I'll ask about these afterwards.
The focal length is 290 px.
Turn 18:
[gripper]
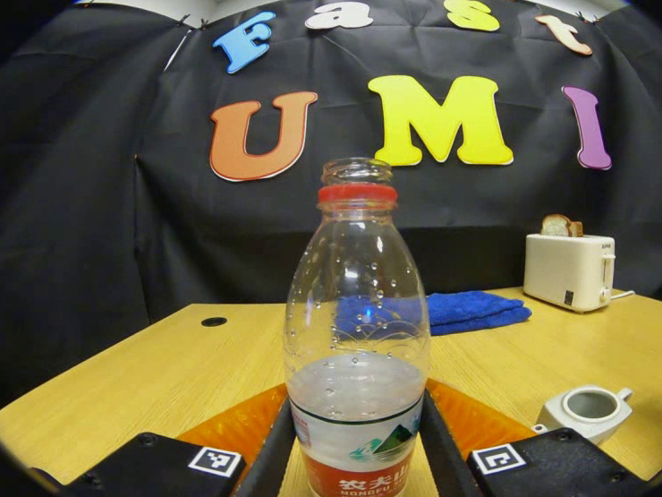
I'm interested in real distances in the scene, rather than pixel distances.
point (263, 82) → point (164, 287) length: 62.5 centimetres
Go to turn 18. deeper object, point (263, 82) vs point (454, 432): Point (263, 82)
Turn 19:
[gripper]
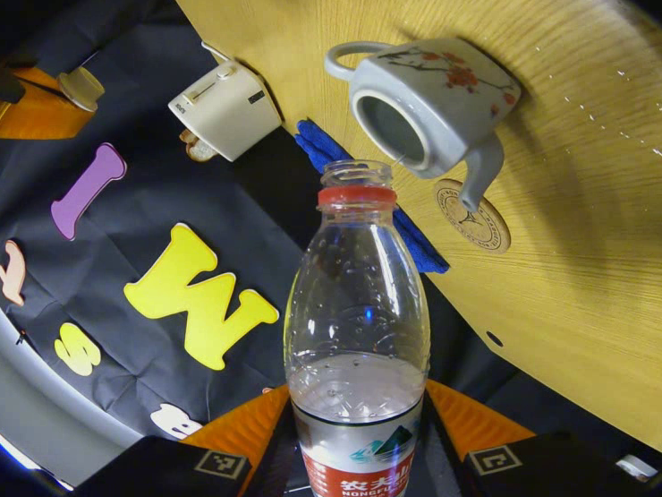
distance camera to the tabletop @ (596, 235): 9.4 centimetres
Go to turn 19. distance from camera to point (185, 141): 45.1 centimetres
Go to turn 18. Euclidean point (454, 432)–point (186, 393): 25.4 centimetres
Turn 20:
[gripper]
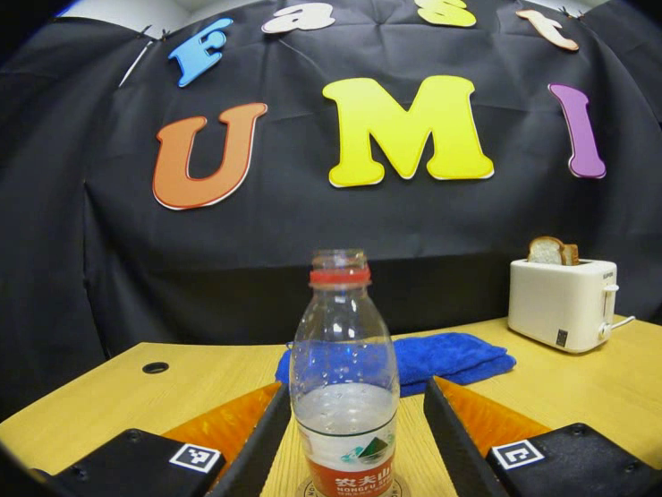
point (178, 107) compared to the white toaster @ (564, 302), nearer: The white toaster @ (564, 302)
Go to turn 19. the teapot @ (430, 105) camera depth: 6.7 centimetres
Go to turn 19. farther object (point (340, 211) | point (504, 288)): Point (504, 288)
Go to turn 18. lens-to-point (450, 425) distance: 7.7 centimetres
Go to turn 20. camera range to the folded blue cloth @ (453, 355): 30.9 centimetres
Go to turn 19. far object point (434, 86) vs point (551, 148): Point (551, 148)
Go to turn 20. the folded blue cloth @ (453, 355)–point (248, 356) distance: 32.0 centimetres
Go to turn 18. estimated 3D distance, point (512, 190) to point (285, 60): 66.8 centimetres
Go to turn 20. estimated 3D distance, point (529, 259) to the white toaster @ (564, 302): 14.1 centimetres
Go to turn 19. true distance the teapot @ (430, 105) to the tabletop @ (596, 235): 11.0 centimetres
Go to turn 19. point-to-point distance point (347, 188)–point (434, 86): 4.7 centimetres
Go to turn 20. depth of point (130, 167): 51.6 centimetres
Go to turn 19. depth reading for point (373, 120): 10.1 centimetres
